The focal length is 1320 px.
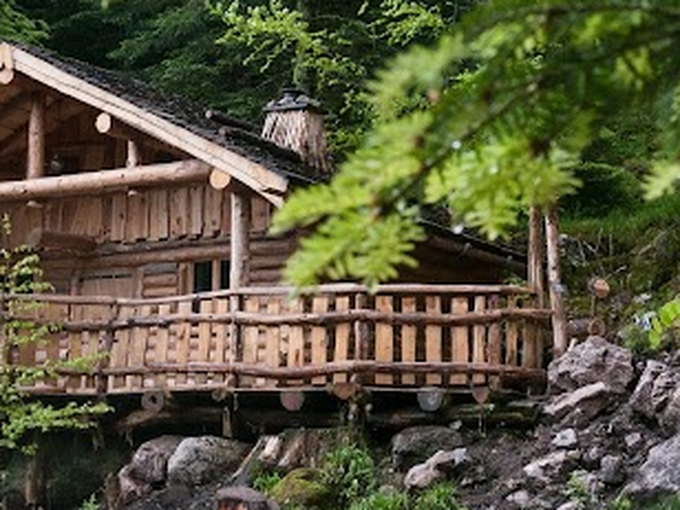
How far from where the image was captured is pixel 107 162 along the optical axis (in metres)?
19.8

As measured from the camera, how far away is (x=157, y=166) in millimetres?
17348

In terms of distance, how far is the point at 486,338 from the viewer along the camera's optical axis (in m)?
15.2

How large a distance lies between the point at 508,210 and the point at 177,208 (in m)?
16.9

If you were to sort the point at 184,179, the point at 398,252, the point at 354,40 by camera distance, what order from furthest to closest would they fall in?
the point at 354,40, the point at 184,179, the point at 398,252

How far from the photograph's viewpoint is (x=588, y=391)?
14.2 m

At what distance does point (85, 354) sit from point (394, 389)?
13.2ft

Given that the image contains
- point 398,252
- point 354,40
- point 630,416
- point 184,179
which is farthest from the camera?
point 354,40

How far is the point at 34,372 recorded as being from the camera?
49.9 ft

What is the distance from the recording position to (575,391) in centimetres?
1443

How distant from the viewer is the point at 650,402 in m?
13.5

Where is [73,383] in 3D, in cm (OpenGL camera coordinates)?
(-327, -157, -1612)

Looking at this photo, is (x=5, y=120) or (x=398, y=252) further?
(x=5, y=120)

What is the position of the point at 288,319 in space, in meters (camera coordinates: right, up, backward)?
(-0.61, -0.75, -15.39)

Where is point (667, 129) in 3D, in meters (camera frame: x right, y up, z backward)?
(0.50, 0.19, -2.05)

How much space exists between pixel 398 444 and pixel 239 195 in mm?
3993

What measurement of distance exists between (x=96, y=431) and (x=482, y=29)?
50.4ft

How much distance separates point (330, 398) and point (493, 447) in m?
2.24

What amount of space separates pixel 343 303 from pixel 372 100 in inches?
530

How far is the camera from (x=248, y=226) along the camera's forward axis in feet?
55.8

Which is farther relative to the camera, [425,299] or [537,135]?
[425,299]

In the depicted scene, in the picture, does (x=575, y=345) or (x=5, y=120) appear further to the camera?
(x=5, y=120)

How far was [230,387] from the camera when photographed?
1548 cm
